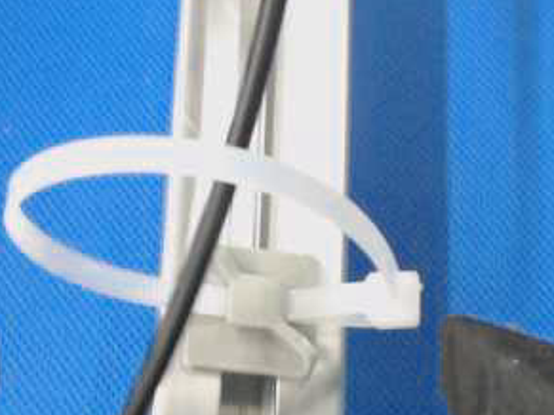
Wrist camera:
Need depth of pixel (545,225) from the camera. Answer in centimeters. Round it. approximately 23 centimeters
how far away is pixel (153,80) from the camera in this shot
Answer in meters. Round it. approximately 0.24 meters
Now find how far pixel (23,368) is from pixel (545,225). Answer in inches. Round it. approximately 4 inches
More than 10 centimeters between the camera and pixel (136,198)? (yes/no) yes
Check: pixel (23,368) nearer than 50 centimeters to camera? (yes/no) yes
